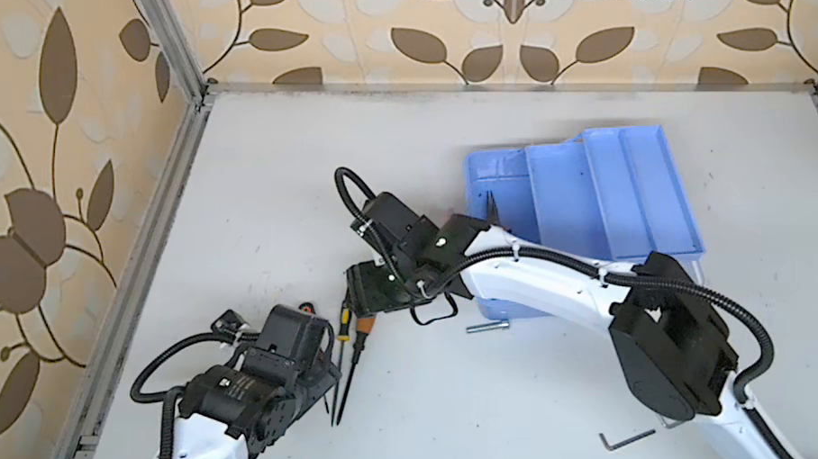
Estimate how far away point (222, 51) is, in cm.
121.5
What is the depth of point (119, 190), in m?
1.020
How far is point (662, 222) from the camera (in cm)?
91.4
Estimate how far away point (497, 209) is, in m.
1.045
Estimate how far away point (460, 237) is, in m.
0.703
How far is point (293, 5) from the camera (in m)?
1.123
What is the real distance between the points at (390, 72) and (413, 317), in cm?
55.3
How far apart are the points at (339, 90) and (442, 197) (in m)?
0.327
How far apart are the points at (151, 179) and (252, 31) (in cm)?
31.2
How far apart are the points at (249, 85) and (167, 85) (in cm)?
14.5
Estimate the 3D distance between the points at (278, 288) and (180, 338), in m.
0.229
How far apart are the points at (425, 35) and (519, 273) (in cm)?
63.9
